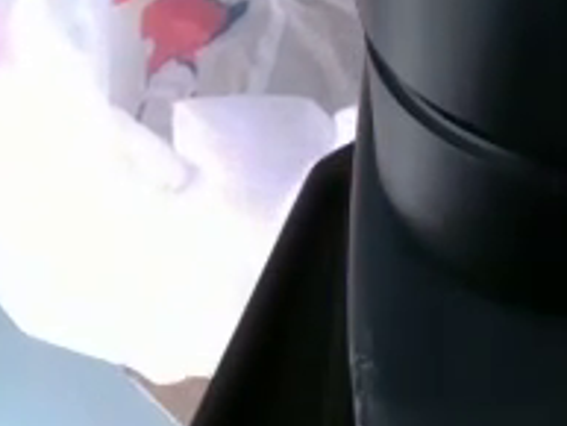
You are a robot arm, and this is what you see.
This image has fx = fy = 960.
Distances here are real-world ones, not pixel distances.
**Calculate the distance from pixel column 453, row 139 to pixel column 327, row 86.**
27.8 centimetres

**Who is nearer to the camera, pixel column 424, row 74 or pixel column 327, row 86?**
pixel column 424, row 74

**Estimate depth: pixel column 69, row 218.**
32.3 centimetres

**Please verify whether the lens is less than 10 centimetres from pixel column 489, row 118.**
yes

**Could you estimate how far pixel column 453, row 139 is from the camera?**
6.6 centimetres

**Depth to pixel column 456, row 124, please.**
6.5 centimetres

**How far away from the viewer does pixel column 421, row 36 sit?**
6.1 centimetres

